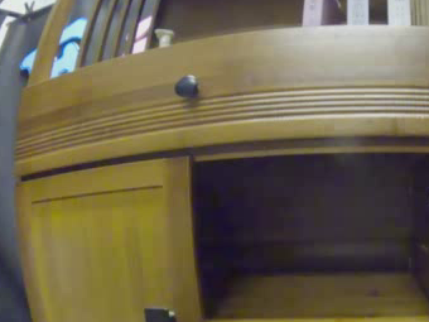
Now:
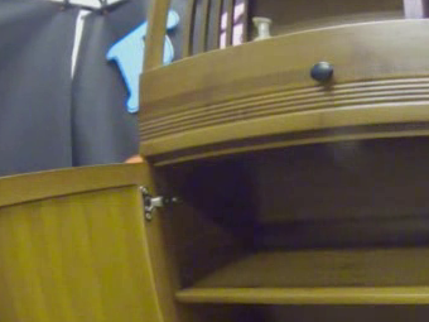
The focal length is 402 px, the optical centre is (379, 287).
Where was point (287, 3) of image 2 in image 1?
[194, 14]
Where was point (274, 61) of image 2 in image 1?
[150, 74]
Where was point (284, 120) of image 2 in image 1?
[149, 139]
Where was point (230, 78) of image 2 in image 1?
[105, 93]
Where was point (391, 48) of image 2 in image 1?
[266, 59]
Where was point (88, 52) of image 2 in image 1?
[5, 61]
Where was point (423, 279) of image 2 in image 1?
[297, 308]
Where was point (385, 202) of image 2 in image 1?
[273, 225]
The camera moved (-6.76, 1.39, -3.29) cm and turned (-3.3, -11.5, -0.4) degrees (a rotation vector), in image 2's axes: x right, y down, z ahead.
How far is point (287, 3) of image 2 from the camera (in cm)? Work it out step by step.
In image 1: (194, 14)
Lens distortion: too large to triangulate
Depth by eye ≈ 72.0 cm
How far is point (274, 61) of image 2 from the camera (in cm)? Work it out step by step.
In image 1: (150, 74)
Lens distortion: too large to triangulate
Depth by eye ≈ 42.6 cm
